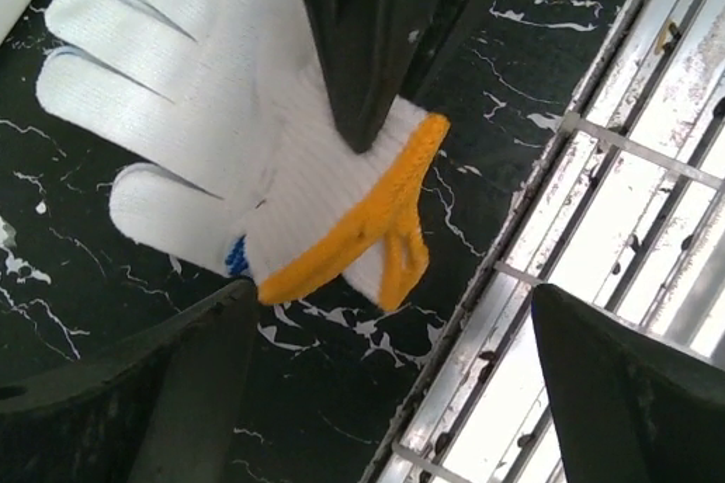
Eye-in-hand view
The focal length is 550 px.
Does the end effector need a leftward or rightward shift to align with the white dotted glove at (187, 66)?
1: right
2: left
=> 2
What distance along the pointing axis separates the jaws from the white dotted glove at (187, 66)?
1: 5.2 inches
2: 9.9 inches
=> 1
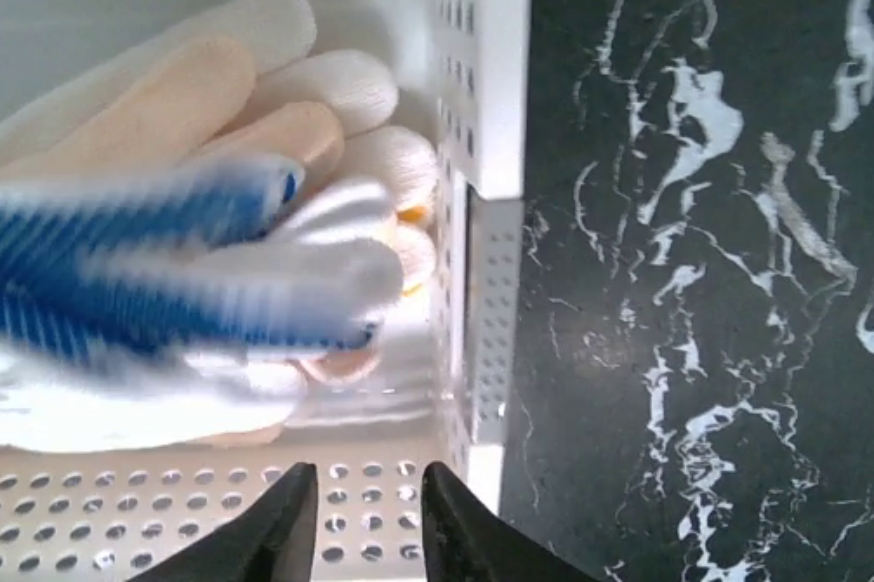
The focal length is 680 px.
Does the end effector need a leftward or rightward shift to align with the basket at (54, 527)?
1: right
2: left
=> 2
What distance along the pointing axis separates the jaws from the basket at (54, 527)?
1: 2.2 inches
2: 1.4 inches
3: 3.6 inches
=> 1
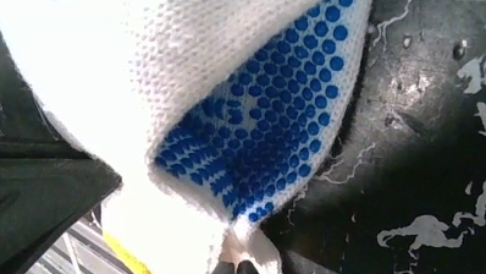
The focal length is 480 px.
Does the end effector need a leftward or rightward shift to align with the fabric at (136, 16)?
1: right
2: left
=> 2
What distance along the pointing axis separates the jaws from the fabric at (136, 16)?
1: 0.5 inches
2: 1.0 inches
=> 1
